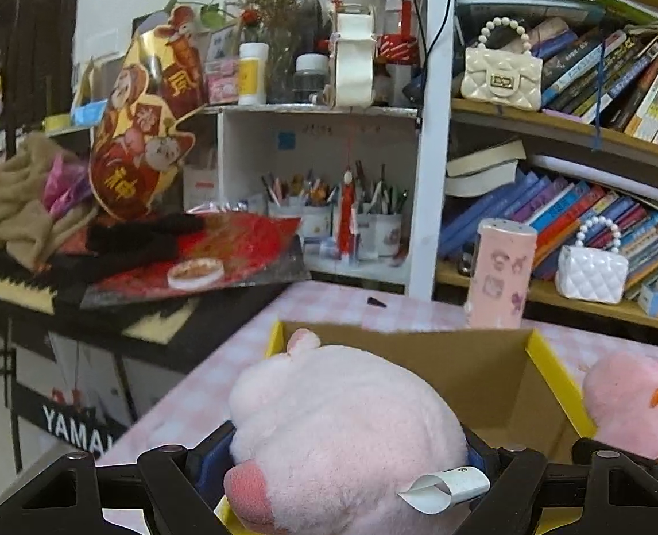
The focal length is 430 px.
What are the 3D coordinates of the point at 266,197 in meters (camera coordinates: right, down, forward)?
(-0.133, -0.151, 0.911)

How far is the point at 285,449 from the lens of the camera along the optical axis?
89mm

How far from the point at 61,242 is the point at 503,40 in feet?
2.941

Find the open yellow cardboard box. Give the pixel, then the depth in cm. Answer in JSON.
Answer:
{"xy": [542, 355], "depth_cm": 32.6}

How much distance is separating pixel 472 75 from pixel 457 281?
0.334 meters

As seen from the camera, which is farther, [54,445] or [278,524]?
[54,445]

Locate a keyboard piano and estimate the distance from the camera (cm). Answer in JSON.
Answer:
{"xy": [26, 284], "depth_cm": 67.8}

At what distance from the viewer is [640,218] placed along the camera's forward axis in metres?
0.596

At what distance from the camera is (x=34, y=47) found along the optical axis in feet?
3.867

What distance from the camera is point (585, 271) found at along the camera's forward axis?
600 millimetres

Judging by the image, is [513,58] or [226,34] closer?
[513,58]

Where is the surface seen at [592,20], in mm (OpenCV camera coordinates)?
(407, -413, 508)

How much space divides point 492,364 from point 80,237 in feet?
2.624

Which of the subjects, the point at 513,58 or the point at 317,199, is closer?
the point at 513,58

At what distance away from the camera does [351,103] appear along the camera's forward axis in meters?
0.585

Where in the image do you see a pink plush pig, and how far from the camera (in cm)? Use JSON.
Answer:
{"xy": [342, 438], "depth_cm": 9.1}

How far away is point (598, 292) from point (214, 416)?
60.3 cm

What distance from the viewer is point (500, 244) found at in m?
0.520

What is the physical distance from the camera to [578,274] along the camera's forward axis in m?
0.603

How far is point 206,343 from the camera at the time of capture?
524mm
